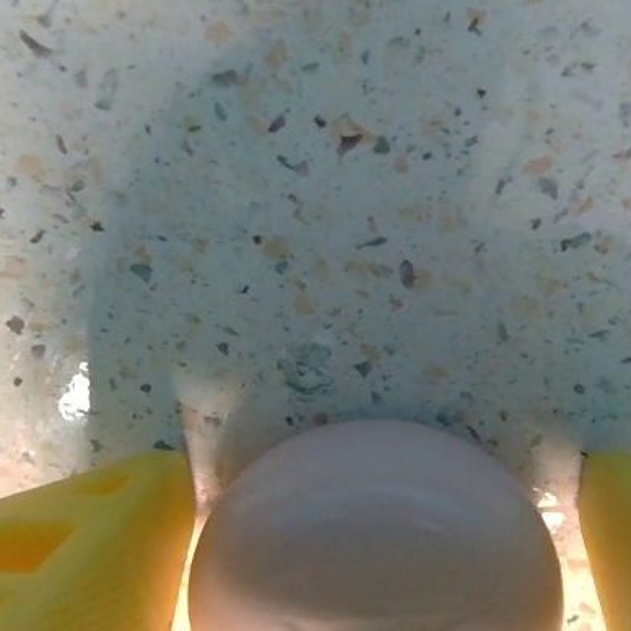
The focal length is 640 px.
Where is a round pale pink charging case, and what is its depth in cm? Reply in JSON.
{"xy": [374, 535], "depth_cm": 7.3}
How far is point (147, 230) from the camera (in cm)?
8.3
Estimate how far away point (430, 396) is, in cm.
9.0
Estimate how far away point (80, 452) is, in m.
0.092
